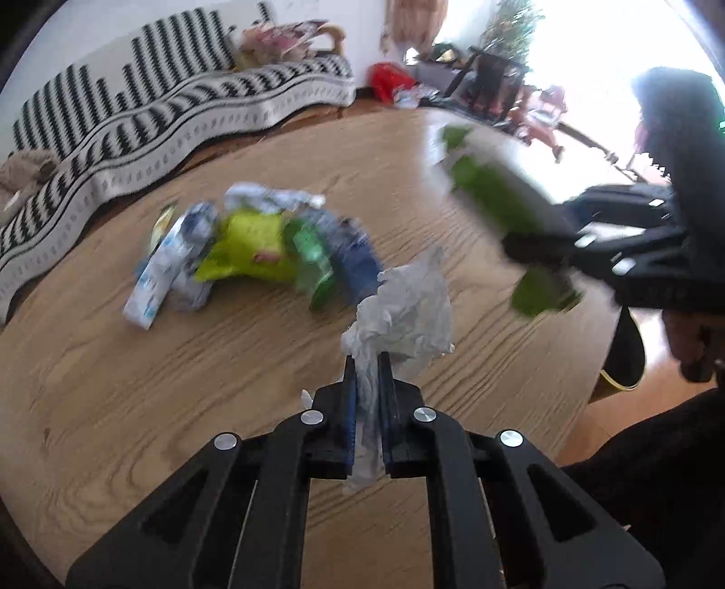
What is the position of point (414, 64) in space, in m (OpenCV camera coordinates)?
(0.475, -2.154, 1.926)

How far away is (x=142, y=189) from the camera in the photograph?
59.5 centimetres

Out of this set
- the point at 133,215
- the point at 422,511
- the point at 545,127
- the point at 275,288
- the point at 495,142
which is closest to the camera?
the point at 422,511

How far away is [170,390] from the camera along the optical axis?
0.531 ft

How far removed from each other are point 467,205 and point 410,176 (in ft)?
0.727

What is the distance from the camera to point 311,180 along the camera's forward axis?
1.027 feet

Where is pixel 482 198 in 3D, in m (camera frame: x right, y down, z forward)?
(0.058, -0.047, 0.124)

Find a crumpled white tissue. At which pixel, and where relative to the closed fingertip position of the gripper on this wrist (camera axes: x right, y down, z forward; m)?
(407, 308), offset (0.019, -0.029, -0.012)

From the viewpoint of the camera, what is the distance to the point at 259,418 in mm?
159

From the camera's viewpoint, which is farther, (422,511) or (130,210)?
(130,210)

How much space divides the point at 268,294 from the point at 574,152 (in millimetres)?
2944

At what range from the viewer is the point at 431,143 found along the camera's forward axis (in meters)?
0.394

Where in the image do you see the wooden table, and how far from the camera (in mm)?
[136, 384], 159 mm

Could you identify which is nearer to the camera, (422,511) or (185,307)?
(422,511)

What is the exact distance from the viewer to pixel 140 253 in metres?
0.241

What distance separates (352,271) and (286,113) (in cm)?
93.4

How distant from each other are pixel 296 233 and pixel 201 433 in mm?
164

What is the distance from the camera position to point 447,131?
12.1cm

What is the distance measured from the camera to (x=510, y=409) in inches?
6.52
